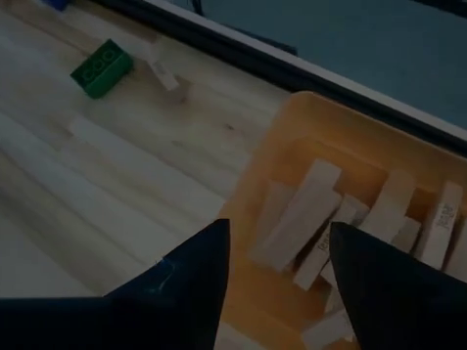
Going from the yellow tray at (319,130) to the green block at (108,65) in camera left/right, up/down and forward/back terms: 0.228m to the left, 0.082m up and 0.050m forward.
Horizontal move in the image needed to bring the tan wooden block at (434,240) to the yellow tray at (319,130): left.
Vertical direction of the yellow tray at (319,130) from the tan wooden block at (434,240) in the frame: up
Along the camera's depth axis, the tan wooden block at (434,240) relative to the green block at (108,65) is closer.
